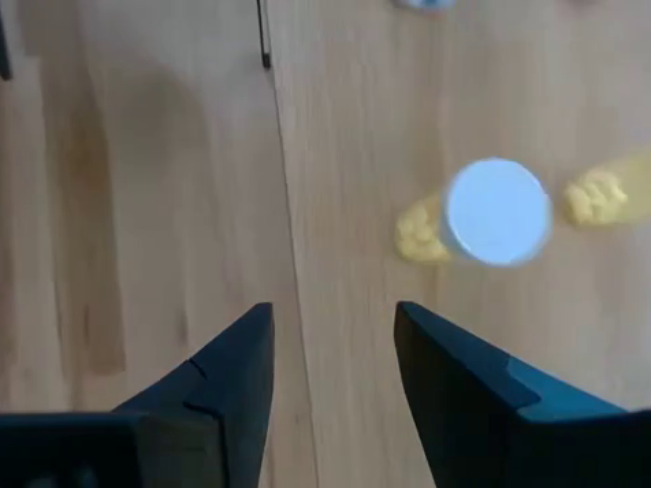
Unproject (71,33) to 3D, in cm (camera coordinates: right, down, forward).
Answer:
(-17.9, -14.9, 30.2)

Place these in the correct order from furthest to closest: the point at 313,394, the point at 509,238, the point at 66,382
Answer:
1. the point at 66,382
2. the point at 313,394
3. the point at 509,238

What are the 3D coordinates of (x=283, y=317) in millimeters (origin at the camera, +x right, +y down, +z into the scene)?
(-29, 51, 305)

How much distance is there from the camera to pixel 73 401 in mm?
287

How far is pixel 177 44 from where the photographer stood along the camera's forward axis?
0.31 m

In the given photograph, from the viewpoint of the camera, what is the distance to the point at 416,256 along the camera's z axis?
0.17m

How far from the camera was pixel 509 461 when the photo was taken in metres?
0.06

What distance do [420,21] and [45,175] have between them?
262 millimetres

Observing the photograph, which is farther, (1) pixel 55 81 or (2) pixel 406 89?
(1) pixel 55 81

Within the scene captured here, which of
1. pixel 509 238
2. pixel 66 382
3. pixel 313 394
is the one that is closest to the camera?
pixel 509 238

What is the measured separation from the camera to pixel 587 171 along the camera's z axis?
177 millimetres

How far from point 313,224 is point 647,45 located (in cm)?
15.2

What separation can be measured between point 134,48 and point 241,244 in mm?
158

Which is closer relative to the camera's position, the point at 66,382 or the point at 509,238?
the point at 509,238

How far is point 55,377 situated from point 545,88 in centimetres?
32.6

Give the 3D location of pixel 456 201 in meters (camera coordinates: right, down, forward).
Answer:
(0.031, -0.010, 0.107)

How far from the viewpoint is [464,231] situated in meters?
0.11

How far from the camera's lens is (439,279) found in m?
0.17

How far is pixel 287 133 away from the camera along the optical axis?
168 millimetres

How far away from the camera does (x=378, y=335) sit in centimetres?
16.6

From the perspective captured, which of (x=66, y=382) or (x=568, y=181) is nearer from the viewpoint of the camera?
(x=568, y=181)

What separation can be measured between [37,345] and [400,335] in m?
0.28

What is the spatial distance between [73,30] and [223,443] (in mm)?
344
